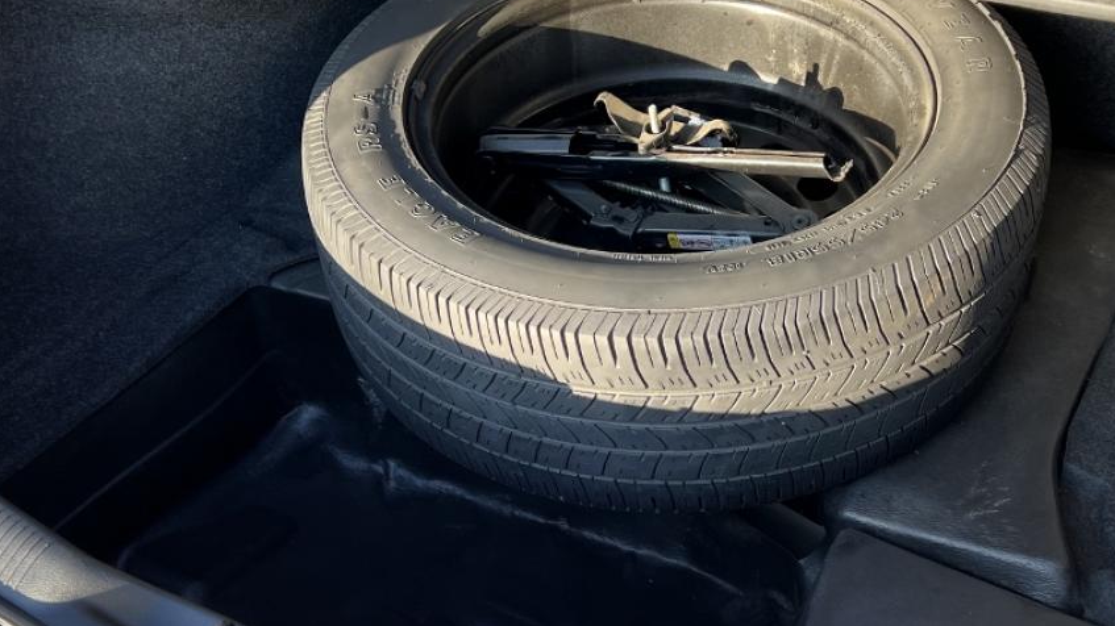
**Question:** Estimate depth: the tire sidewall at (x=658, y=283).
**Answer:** It's about 183.8cm away.

